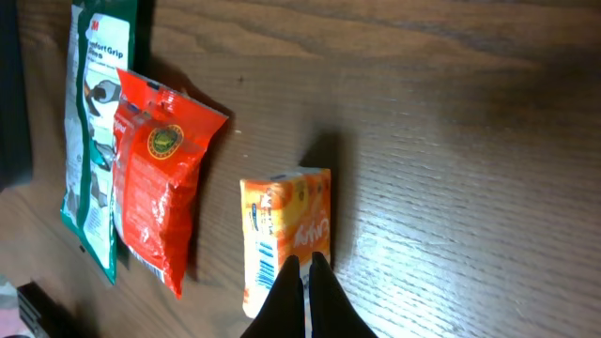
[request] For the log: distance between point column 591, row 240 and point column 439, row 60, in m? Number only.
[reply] 0.097
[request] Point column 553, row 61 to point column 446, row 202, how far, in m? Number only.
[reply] 0.072
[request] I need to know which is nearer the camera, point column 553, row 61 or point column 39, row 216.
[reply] point column 553, row 61
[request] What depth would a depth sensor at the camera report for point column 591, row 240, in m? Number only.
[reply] 0.121
